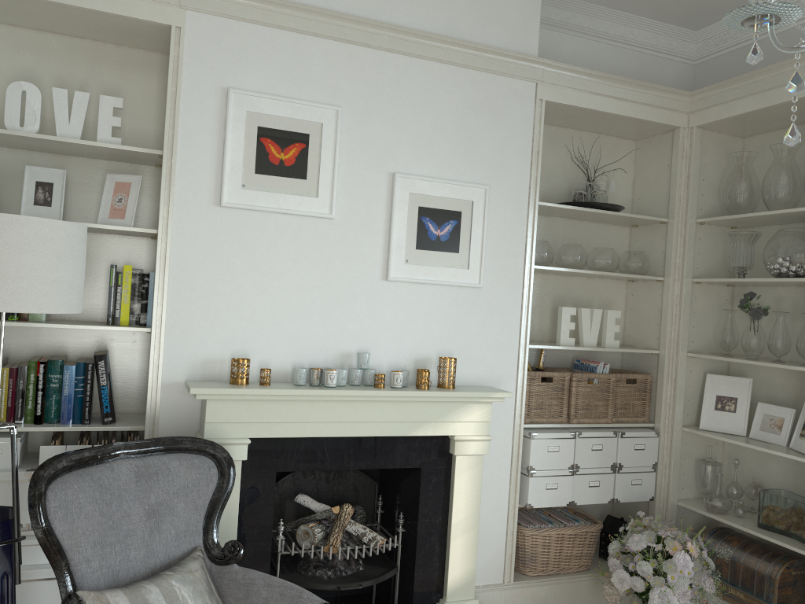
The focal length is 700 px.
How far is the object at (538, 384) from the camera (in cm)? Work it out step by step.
Endpoints: (540, 349), (538, 419)
Real span ≈ 38.9 cm
Span in the image = √((540 − 538)² + (419 − 349)²) = 70 px
Distance = focal length × real span ÷ span in the image = 700 × 38.9 ÷ 70 = 389.0 cm
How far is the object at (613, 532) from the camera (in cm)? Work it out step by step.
Endpoints: (622, 517), (599, 557)
Real span ≈ 25.8 cm
Span in the image = √((622 − 599)² + (557 − 517)²) = 46 px
Distance = focal length × real span ÷ span in the image = 700 × 25.8 ÷ 46 = 392.6 cm
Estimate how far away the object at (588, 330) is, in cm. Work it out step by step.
Endpoints: (556, 326), (620, 330)
Real span ≈ 35.0 cm
Span in the image = √((620 − 556)² + (330 − 326)²) = 64 px
Distance = focal length × real span ÷ span in the image = 700 × 35.0 ÷ 64 = 382.8 cm
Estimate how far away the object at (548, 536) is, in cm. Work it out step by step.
Endpoints: (548, 507), (548, 574)
Real span ≈ 36.6 cm
Span in the image = 574 − 507 = 67 px
Distance = focal length × real span ÷ span in the image = 700 × 36.6 ÷ 67 = 382.4 cm
